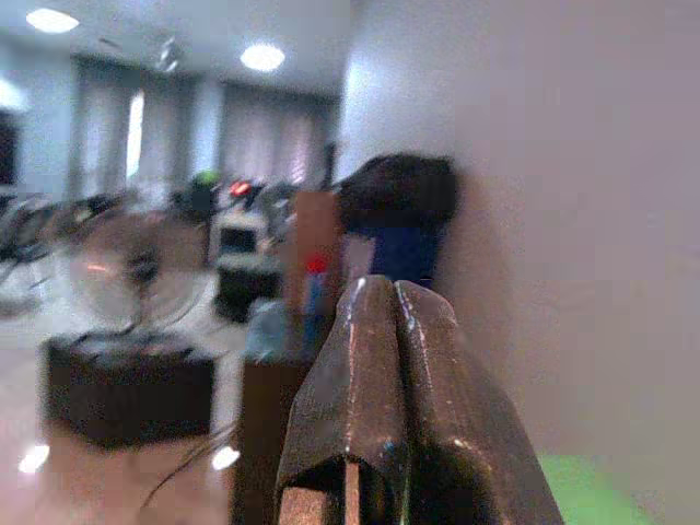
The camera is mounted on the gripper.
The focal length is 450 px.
<question>How far from the camera would you say point column 318, row 386 is?</question>
<answer>65 millimetres</answer>
<question>What's the camera's distance to point column 409, row 400?</question>
<answer>63 millimetres</answer>
<question>Camera-to-point column 451, row 366 range?</question>
<answer>65 millimetres</answer>
